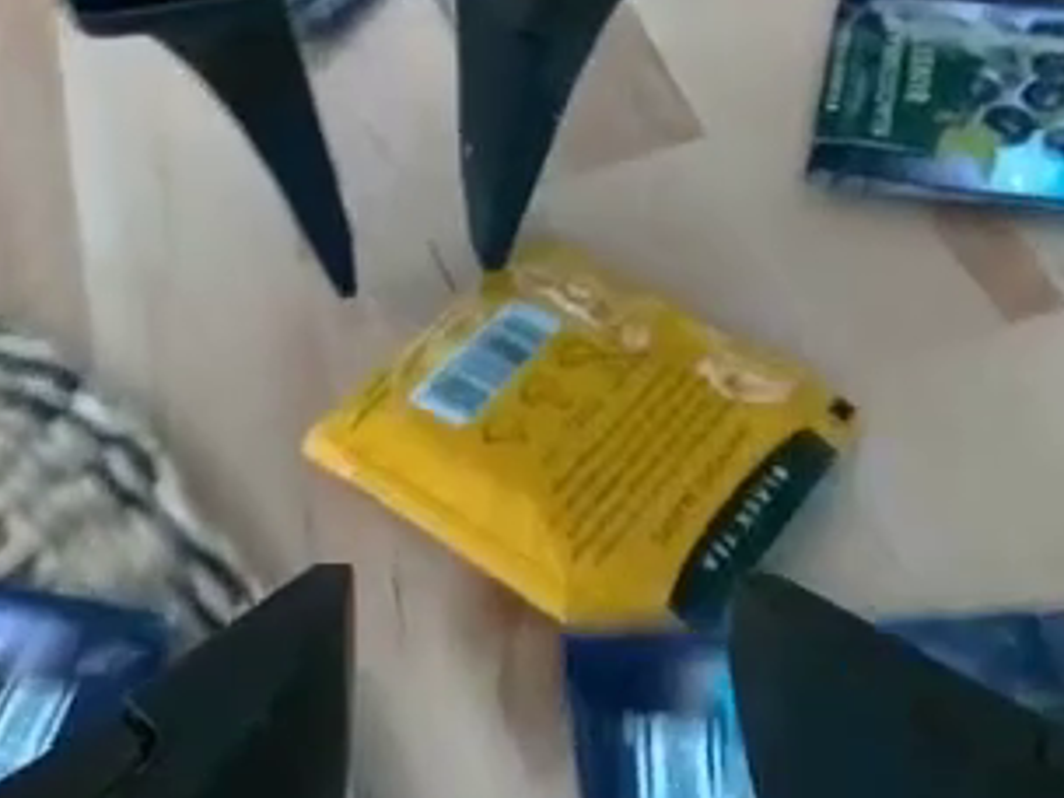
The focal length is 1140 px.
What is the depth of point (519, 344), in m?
0.196
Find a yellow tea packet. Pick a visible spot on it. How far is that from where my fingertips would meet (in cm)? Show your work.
Where the fingertips would meet: pixel (568, 629), depth ~ 11.0 cm
Yellow tea packet: pixel (582, 442), depth ~ 18.4 cm
Ahead = object depth - fingertip depth = 18.4 - 11.0 = 7.4 cm
Right of the fingertips ~ 0.9 cm
Down from the fingertips ~ -1.7 cm
Distance = sqrt(ahead**2 + right**2 + down**2) = sqrt(7.4**2 + 0.9**2 + (-1.7)**2) = 7.6 cm
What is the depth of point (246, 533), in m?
0.193
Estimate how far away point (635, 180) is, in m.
0.224
